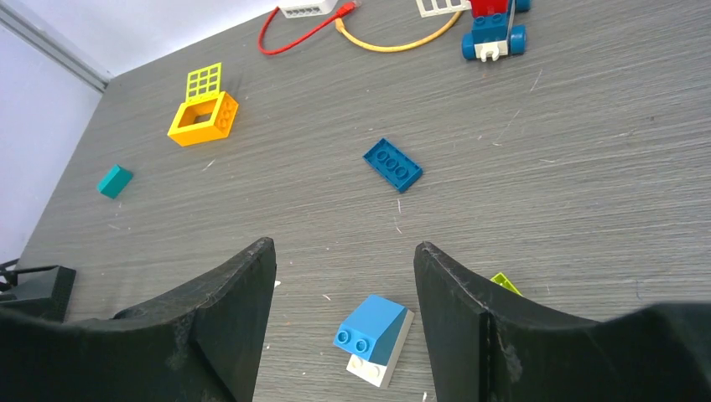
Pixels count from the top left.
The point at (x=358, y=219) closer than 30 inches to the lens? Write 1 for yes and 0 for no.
1
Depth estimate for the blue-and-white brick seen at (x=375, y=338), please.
25.3 centimeters
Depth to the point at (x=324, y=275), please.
36.3 centimeters
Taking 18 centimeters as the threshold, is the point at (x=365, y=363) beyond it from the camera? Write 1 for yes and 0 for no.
1
